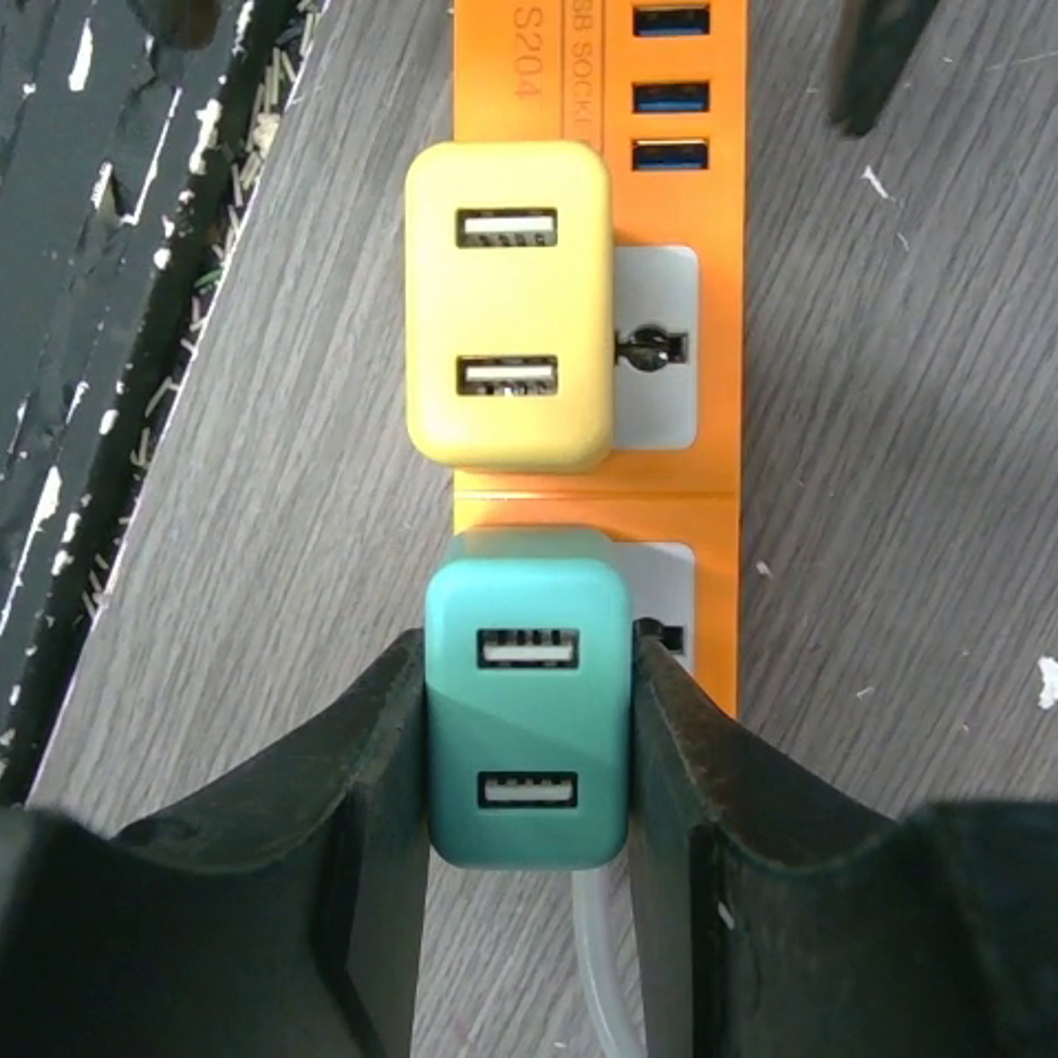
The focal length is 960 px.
If this photo were rotated 180 degrees, which would then sit nearer the top edge, the teal plug @ [527, 627] or the yellow plug @ [508, 241]?
the teal plug

Cropping in from just one edge, from which edge, bottom or top, would the yellow plug @ [508, 241] survive longer than the teal plug @ [527, 627]?
bottom

